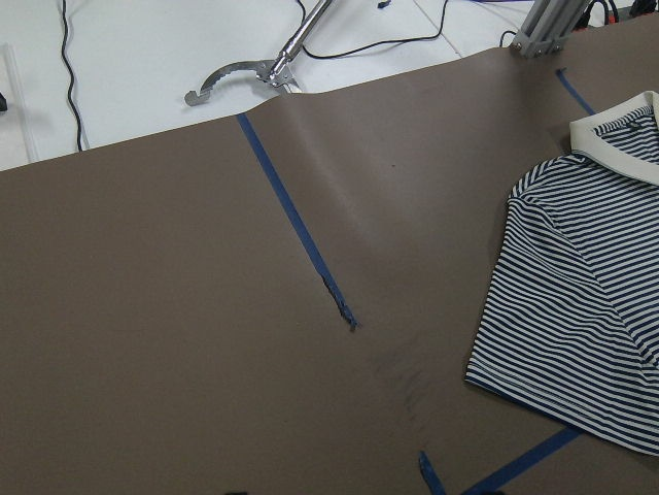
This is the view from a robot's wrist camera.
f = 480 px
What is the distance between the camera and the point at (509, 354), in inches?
Estimated at 15.9 inches.
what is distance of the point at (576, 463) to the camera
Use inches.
It's 14.5 inches away.
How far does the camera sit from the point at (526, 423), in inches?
The camera is 14.9 inches from the point at (526, 423).
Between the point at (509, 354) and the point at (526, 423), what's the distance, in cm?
Roughly 5.6 centimeters in a straight line.
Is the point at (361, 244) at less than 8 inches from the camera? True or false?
False.
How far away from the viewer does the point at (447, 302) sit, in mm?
Maybe 421 millimeters.
